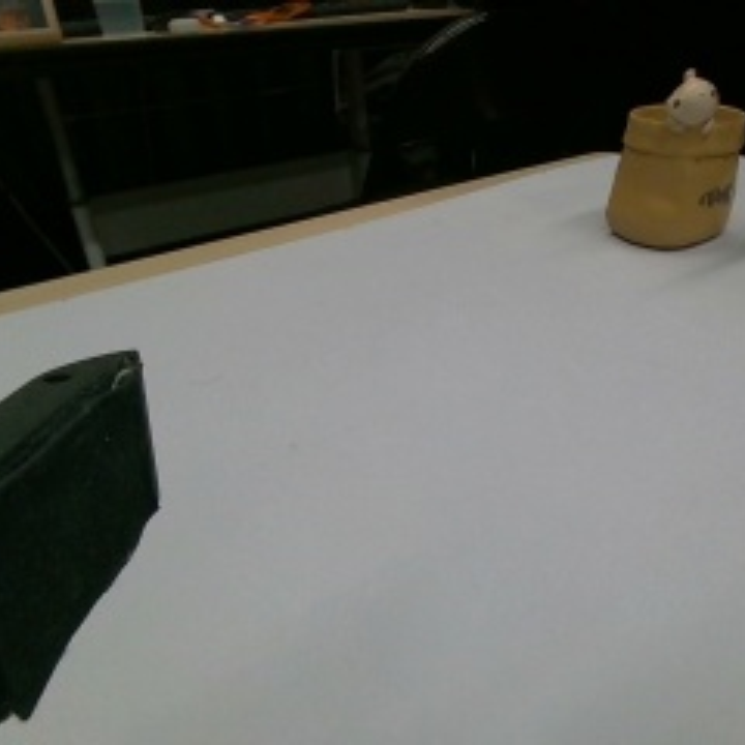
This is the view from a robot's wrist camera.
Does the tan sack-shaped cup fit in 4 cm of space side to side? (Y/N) N
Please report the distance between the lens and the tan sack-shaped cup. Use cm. 42
